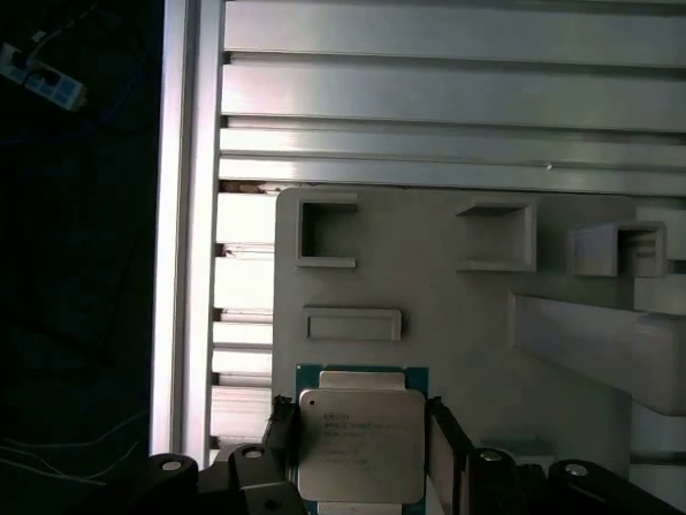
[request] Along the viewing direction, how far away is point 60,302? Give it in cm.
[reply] 110.1 centimetres
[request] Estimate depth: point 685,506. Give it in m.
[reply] 0.280 metres
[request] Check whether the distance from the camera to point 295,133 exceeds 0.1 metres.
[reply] yes
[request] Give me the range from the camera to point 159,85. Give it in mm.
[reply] 1119 millimetres
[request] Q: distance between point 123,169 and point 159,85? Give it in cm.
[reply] 22.6 centimetres
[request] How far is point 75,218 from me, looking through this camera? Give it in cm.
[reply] 110.3 centimetres
